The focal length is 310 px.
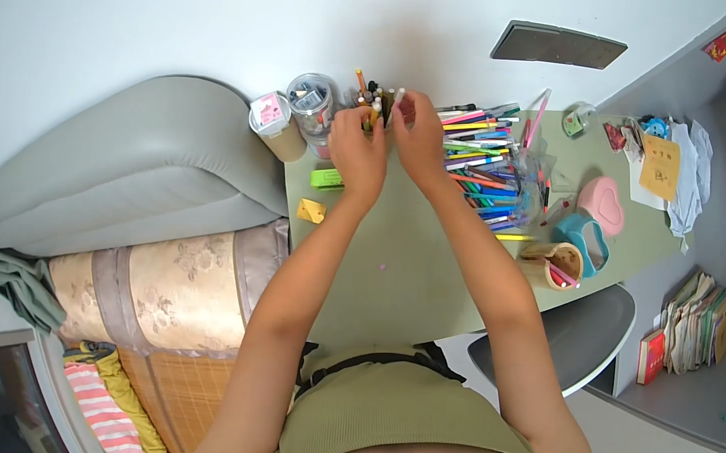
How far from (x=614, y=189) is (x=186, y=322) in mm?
1144

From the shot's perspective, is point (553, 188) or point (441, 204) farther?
point (553, 188)

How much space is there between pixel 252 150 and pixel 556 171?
24.87 inches

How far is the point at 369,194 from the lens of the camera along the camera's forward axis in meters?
0.404

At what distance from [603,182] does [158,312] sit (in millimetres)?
1213

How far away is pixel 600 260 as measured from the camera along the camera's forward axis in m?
0.487

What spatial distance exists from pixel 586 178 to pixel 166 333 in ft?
4.076

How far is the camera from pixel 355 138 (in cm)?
38.7

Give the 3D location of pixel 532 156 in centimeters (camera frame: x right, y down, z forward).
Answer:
(36.3, -14.6, 57.1)

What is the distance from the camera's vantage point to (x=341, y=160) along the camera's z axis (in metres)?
0.409

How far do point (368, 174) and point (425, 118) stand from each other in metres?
0.109

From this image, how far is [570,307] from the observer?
2.041ft

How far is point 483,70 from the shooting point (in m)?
0.437

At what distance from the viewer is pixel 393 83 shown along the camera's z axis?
462 millimetres

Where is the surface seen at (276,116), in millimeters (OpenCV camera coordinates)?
(-126, -156, 409)

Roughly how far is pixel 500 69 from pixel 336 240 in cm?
39.0

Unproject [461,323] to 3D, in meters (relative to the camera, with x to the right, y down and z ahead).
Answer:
(0.182, 0.186, 0.535)

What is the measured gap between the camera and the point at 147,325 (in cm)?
74.7

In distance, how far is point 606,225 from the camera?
19.98 inches
